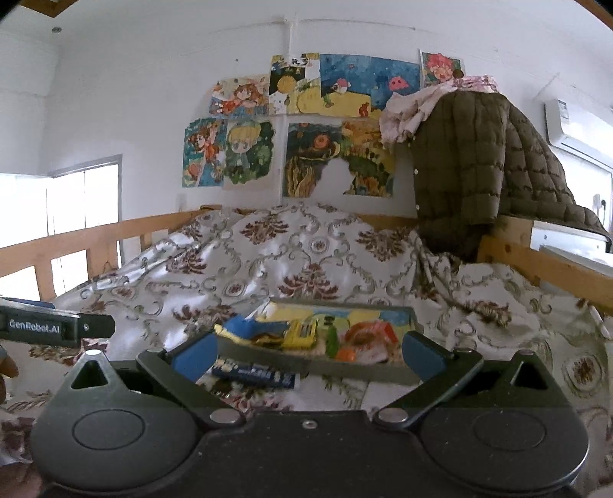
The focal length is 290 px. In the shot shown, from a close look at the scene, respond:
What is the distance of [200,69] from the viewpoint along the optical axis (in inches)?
48.45

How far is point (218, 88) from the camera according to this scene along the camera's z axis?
1.25m

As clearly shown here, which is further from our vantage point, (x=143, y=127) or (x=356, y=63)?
(x=143, y=127)

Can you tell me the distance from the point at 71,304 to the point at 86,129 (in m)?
1.76

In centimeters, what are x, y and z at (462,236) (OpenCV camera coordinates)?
(49.6, -9.1, 83.8)

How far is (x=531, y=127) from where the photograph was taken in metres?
0.77

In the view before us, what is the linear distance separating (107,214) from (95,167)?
0.35m

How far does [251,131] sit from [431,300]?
114.6cm

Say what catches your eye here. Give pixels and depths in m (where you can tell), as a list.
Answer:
- grey tray (318, 364): 0.422 m
- blue packet (253, 328)
- yellow packet (302, 333): 0.495 m
- dark blue snack bar (255, 373): 0.414 m

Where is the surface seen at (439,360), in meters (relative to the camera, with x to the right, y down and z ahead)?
(0.043, 0.032, 0.086)

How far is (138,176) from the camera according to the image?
55.21 inches

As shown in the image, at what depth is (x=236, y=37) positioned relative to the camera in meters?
1.17

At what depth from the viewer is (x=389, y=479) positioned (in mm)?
37

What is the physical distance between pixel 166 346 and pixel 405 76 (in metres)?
1.49

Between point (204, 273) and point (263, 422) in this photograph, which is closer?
point (263, 422)

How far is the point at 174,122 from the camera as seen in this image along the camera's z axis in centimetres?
131.4

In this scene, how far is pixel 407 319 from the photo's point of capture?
0.60 m

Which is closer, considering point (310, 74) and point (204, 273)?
point (204, 273)
